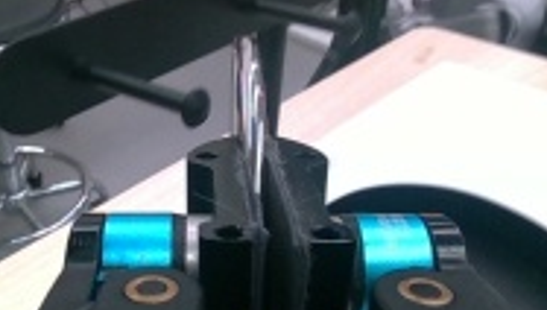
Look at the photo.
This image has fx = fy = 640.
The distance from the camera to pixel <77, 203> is 135.3 cm.
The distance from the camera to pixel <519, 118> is 52.6 cm.
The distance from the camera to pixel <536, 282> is 36.0 cm.
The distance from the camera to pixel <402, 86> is 59.6 cm.
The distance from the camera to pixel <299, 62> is 221.4 cm.
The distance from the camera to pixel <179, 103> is 12.8 cm.
